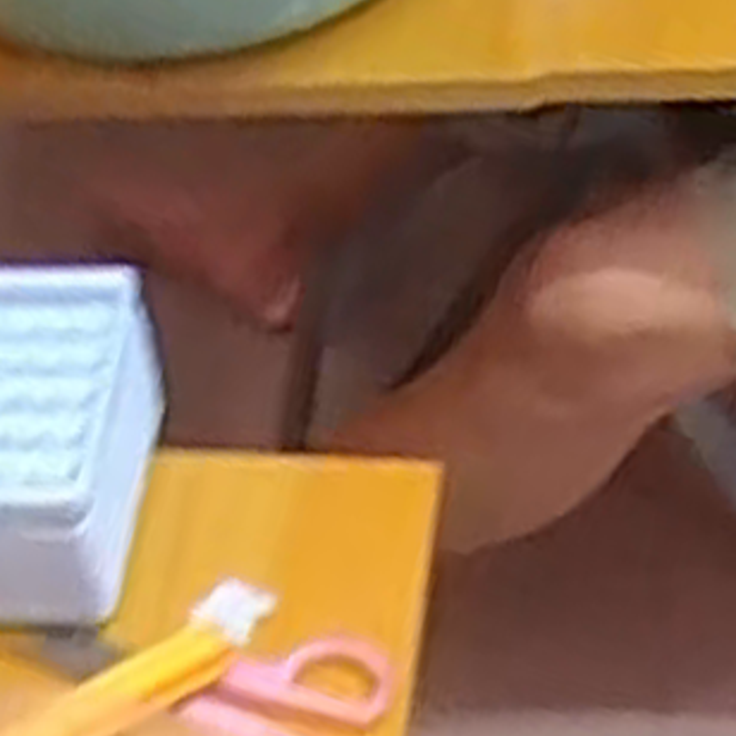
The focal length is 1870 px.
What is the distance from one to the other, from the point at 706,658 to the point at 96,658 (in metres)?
0.716

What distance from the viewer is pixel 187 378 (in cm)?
144.1

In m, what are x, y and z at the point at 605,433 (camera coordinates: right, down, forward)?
(0.113, 0.032, 0.908)

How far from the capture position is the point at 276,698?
20.45 inches

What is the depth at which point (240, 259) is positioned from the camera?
1346 millimetres

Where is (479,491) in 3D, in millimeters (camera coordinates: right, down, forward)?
(55, 62, 950)

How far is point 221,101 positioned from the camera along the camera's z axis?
0.756 meters

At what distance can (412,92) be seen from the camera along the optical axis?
2.476 feet

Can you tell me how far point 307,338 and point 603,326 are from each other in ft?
1.862

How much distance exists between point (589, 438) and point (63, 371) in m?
0.409

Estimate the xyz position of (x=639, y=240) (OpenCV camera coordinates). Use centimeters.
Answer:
(12.0, -5.7, 84.8)

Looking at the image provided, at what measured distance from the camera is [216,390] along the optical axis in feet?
4.754

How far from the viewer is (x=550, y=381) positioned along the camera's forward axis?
2.895 ft

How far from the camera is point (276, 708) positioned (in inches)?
20.34

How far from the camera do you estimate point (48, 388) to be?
1.800 ft
